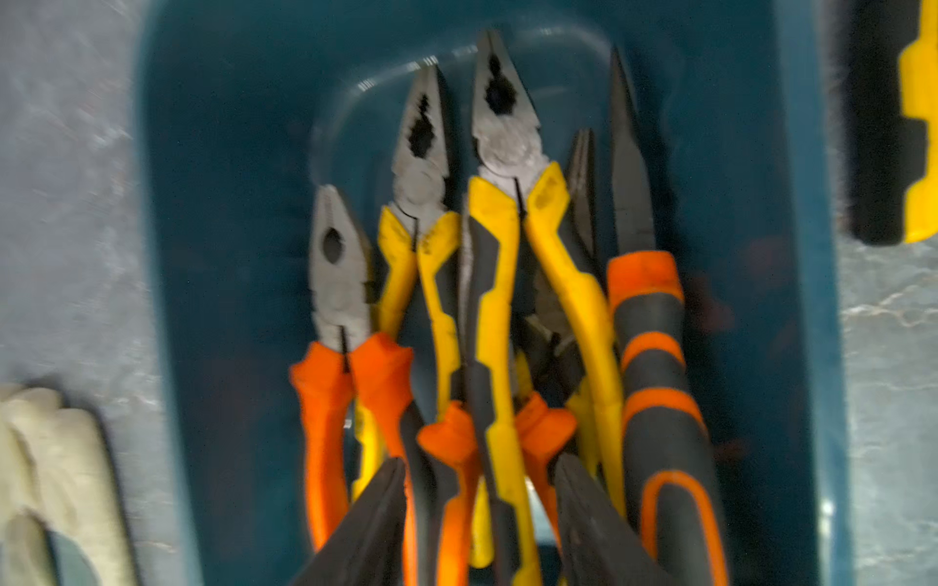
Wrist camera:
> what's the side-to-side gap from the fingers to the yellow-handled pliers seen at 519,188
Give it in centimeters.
Looks like 1.5cm to the right.
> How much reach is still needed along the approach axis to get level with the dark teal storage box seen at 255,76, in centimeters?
I'd say 8.5cm.
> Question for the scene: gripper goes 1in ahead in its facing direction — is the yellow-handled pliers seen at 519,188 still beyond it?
Yes.
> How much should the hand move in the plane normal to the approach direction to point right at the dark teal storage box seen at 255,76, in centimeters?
Move the gripper 8.4cm to the left and 9.9cm up.
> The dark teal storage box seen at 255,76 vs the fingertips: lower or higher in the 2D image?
In the 2D image, the dark teal storage box seen at 255,76 appears higher than the fingertips.
